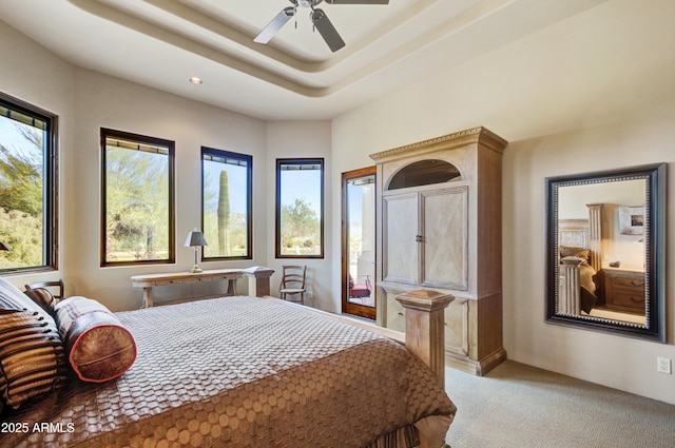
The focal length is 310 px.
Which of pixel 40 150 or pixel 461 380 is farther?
pixel 40 150

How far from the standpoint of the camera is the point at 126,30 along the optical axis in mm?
2918

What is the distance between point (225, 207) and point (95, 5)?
2754 mm

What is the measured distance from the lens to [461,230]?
2992mm

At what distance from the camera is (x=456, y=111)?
3648 millimetres

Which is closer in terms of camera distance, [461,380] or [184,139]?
[461,380]

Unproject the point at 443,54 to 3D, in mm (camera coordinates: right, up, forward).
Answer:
(1150, 1842, 3354)

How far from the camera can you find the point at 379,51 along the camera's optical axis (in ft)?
11.6

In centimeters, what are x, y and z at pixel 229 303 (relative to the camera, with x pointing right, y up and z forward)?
(-84, -62, 241)

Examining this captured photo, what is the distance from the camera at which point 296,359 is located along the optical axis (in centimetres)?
131

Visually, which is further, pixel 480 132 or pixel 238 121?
pixel 238 121

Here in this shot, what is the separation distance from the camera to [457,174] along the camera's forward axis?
11.0 ft

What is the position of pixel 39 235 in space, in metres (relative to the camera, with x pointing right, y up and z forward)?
(-3.12, -0.12, 3.24)

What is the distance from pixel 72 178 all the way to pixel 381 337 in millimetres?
3957

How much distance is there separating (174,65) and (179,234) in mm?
2142

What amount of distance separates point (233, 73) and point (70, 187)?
2.28 meters

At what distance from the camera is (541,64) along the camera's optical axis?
9.82 ft

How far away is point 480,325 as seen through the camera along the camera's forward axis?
289 cm

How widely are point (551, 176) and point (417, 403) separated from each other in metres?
2.56

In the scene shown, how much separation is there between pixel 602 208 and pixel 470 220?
41.6 inches

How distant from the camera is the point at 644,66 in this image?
2.48 metres

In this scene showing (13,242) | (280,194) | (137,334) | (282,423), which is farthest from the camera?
(280,194)

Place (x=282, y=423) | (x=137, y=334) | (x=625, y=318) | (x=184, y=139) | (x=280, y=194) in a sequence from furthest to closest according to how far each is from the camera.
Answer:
(x=280, y=194), (x=184, y=139), (x=625, y=318), (x=137, y=334), (x=282, y=423)
